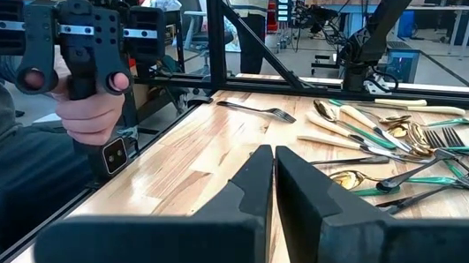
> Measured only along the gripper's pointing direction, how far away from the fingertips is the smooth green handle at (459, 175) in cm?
~25.4 centimetres
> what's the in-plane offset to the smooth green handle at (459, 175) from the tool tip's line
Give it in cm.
right 29.1 centimetres, down 17.6 centimetres
